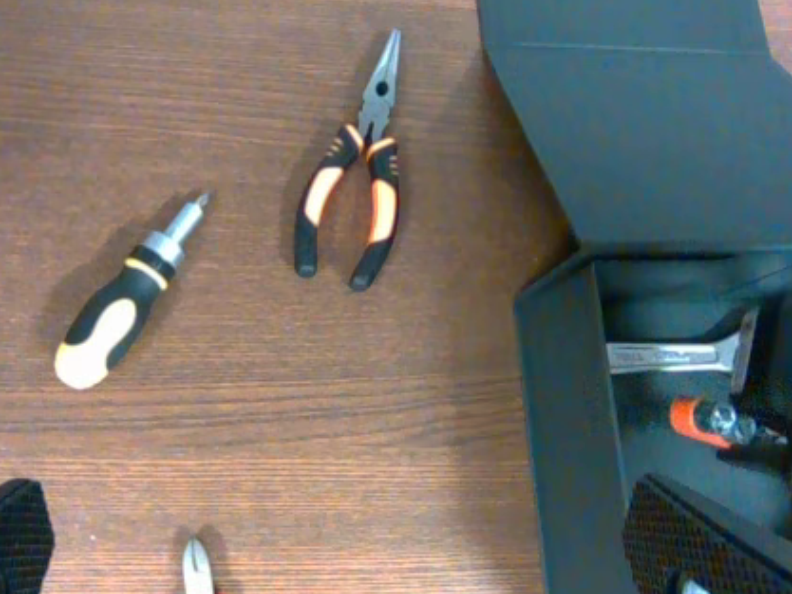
Q1. Forward gap along the gripper's axis between gripper tips and the black-and-yellow screwdriver at (122,297)?
A1. 7.7 inches

Q2. Would a 6 inches advance of the TCP along its approach vector fall short of the long-nose pliers at (384,192)?
A2. yes

Q3. Compared with the jaws, is the long-nose pliers at (384,192) on the left or the right?
A3. right

